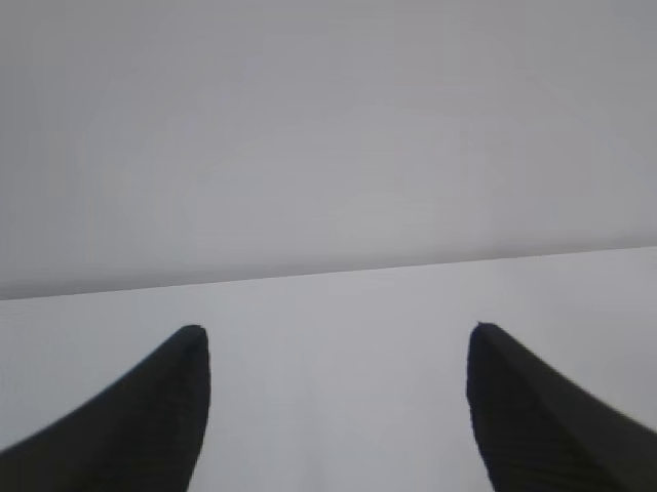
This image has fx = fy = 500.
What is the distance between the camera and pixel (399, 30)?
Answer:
408 millimeters
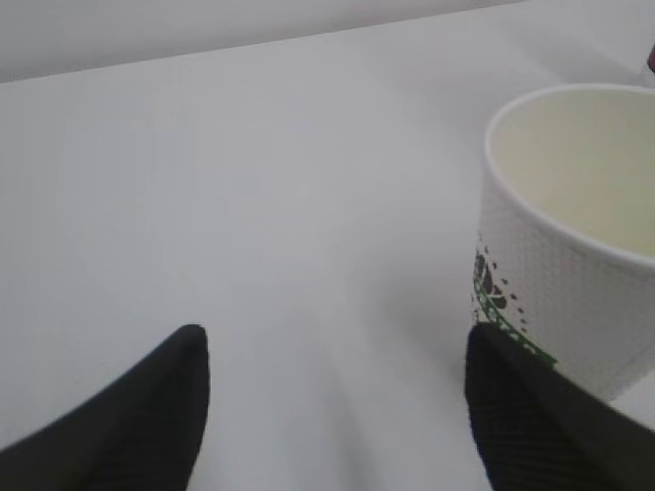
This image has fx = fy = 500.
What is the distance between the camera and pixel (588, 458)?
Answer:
67 millimeters
